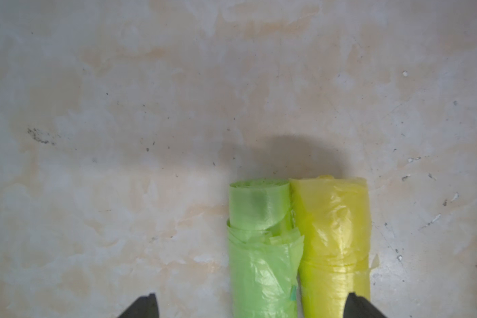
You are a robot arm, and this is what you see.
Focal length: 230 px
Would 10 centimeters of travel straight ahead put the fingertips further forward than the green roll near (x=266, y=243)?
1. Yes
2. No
1
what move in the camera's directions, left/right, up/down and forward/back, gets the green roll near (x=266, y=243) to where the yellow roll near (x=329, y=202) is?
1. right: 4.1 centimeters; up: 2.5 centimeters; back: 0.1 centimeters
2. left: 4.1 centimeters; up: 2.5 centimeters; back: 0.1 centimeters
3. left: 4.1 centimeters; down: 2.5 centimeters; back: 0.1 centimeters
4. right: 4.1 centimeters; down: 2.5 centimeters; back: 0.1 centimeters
1
